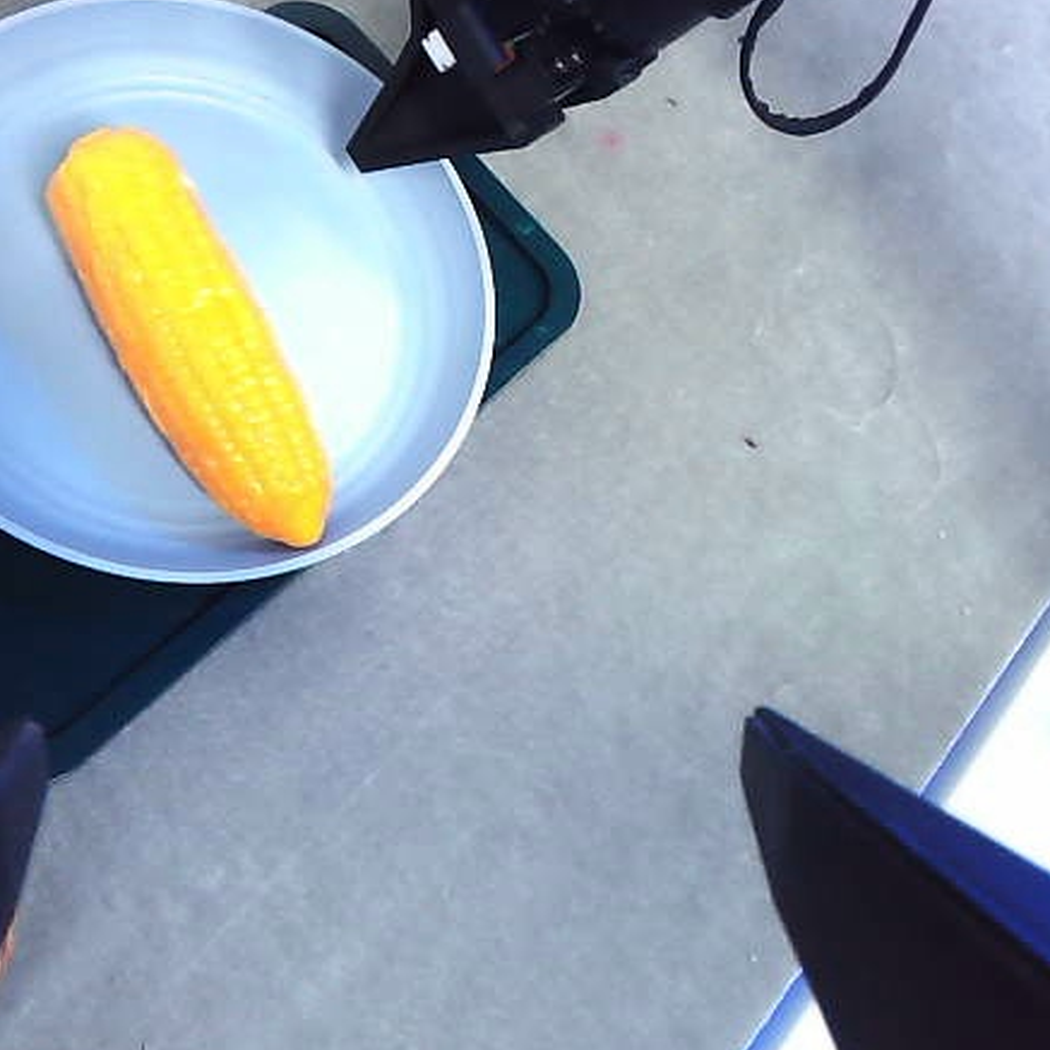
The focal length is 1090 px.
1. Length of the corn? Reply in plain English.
Around 14.5 cm, longest side.
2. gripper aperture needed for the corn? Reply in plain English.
About 4.7 cm.
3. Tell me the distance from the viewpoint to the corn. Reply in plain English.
The corn sits about 32.5 cm away.
